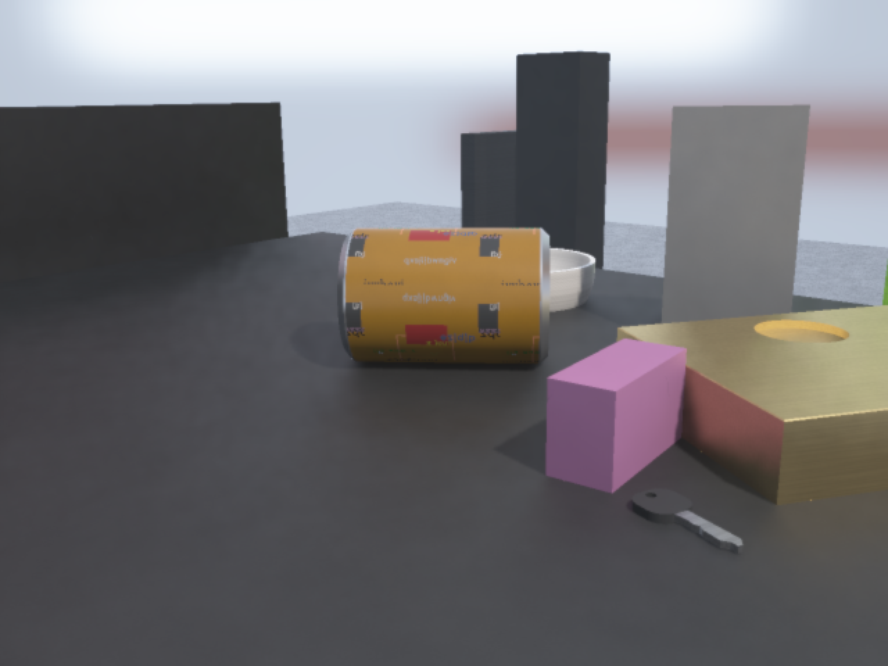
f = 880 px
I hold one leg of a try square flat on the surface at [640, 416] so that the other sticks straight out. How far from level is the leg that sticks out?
About 0 deg
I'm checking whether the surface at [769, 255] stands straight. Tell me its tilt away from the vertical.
About 0 deg
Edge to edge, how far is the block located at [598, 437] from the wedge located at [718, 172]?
About 14.4cm
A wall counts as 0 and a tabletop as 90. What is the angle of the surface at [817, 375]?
About 90 deg
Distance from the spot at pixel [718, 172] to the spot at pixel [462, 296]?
About 16.6cm
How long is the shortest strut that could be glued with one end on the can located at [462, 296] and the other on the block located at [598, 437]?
About 6.8cm
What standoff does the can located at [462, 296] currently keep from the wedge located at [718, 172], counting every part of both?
About 6.9cm
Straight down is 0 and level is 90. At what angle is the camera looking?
About 75 deg
